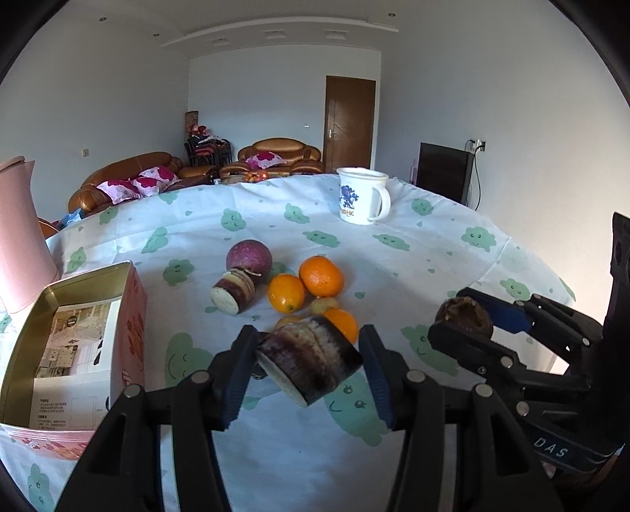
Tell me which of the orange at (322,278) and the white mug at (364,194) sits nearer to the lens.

the orange

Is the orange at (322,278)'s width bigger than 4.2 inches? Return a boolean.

false

